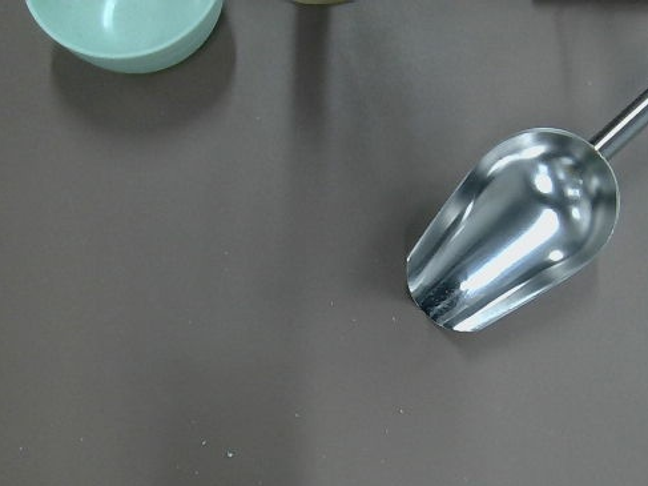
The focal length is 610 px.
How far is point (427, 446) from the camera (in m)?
0.411
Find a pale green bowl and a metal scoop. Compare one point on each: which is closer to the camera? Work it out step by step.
Pale green bowl: at (127, 36), depth ≈ 45.0 cm
Metal scoop: at (526, 220), depth ≈ 40.6 cm
Comparison: 40.6 < 45.0
Closer: metal scoop
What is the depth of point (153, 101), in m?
0.447
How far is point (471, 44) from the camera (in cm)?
45.0
